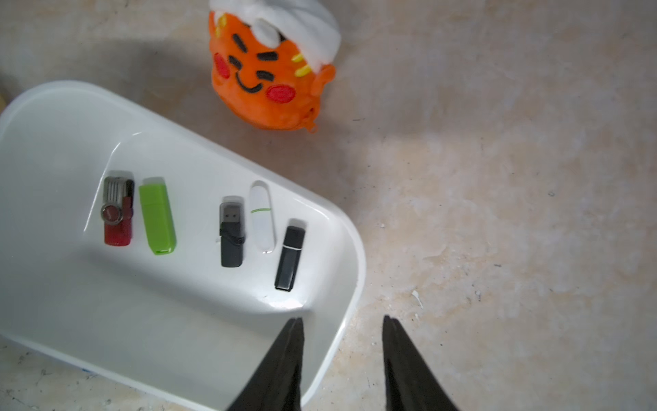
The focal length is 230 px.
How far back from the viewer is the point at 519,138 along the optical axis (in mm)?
228

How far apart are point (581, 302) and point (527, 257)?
0.084m

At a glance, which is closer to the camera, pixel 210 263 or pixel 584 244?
pixel 210 263

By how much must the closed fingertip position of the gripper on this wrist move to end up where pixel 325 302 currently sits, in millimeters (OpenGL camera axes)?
(-7, -37, -122)

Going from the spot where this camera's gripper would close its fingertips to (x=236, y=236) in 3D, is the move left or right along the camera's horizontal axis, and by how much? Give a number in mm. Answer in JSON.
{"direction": "left", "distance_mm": 88}

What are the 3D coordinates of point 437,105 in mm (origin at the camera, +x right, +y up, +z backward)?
(100, 86, -220)

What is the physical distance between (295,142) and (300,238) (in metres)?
0.083

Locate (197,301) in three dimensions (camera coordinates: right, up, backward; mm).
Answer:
(-129, -89, -220)

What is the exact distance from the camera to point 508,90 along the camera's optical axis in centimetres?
22.3

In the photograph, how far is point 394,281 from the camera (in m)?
0.234

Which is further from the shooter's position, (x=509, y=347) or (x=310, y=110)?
(x=509, y=347)

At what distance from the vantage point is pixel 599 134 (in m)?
0.233

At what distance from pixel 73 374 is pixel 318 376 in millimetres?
251

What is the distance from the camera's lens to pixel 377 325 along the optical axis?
0.237m

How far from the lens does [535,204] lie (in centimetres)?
23.5

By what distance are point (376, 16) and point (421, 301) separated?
0.848ft

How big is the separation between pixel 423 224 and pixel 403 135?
0.084m

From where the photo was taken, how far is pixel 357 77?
21.2cm

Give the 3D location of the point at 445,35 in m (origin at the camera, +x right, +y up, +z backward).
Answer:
(0.104, 0.145, -0.214)

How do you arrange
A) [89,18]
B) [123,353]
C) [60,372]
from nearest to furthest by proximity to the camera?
[123,353], [89,18], [60,372]

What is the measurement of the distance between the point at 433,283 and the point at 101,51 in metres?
0.363

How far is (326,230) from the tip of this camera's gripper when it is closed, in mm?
129

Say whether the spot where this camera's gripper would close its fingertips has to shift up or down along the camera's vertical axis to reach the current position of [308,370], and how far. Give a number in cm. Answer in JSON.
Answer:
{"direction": "down", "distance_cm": 7.2}

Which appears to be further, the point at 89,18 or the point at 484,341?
the point at 484,341

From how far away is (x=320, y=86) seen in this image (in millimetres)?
166

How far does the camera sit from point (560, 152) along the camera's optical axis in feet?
0.761

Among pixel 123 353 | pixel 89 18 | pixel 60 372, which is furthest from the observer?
pixel 60 372
